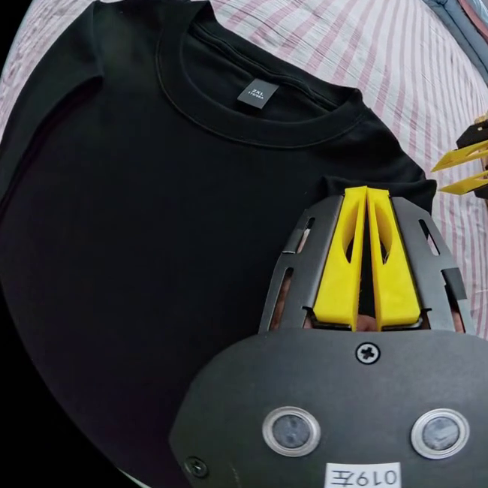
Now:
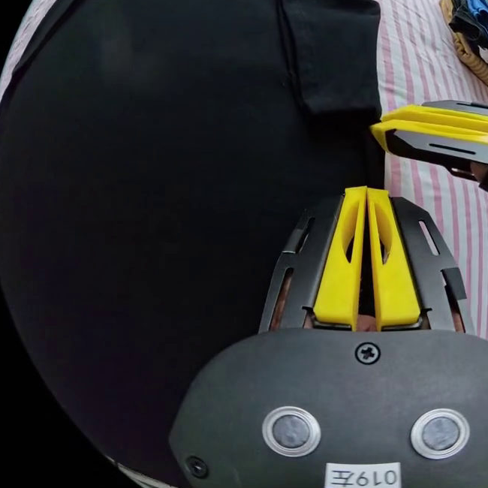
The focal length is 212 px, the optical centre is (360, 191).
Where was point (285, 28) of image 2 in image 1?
hidden
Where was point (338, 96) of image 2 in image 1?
hidden
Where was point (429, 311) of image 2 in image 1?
on the gripper
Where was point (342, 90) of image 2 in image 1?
hidden
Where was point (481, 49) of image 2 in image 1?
out of view
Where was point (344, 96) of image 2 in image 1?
hidden
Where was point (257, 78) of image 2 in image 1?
hidden
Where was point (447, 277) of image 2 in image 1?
on the gripper
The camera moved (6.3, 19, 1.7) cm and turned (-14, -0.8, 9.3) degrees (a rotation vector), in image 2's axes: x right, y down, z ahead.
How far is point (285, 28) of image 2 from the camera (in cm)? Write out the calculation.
Match in image 1: hidden, so can't triangulate
Depth: about 16.9 cm
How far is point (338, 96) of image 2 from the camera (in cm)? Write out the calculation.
Match in image 1: hidden, so can't triangulate
Depth: about 18.8 cm
